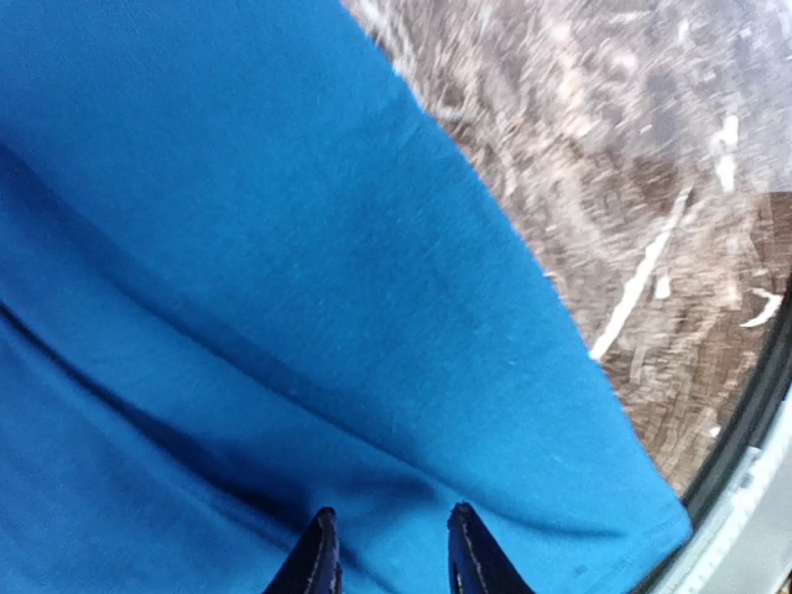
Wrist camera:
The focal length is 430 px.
In the gripper frame, the vertical correction needed to align with the blue cloth at x=276, y=312 is 5 centimeters up.
Relative to the camera, the blue cloth at x=276, y=312 sits at a depth of 9 centimeters.
In this image, the blue cloth at x=276, y=312 sits on the gripper's left.
